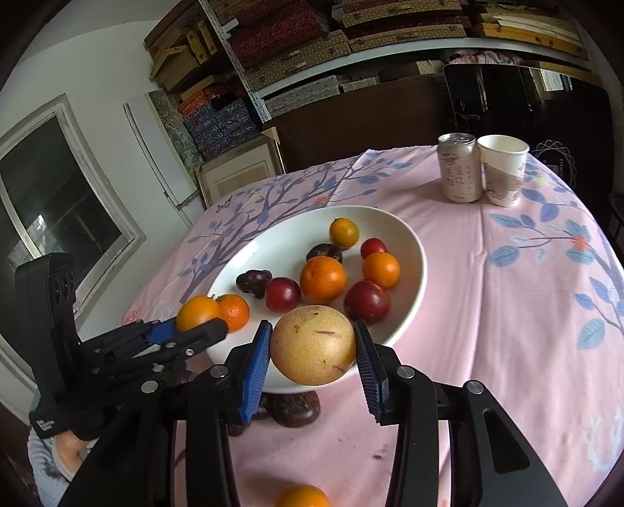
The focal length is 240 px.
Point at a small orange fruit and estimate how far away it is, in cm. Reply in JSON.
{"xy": [380, 266], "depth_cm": 21.5}
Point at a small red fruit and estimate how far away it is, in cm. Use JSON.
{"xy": [373, 245], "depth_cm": 24.7}
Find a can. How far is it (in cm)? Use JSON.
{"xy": [458, 150], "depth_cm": 23.9}
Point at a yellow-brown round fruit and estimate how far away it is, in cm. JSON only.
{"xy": [312, 340], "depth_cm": 10.3}
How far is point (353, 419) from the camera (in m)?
0.158
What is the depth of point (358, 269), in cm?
26.7
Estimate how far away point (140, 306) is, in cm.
41.0
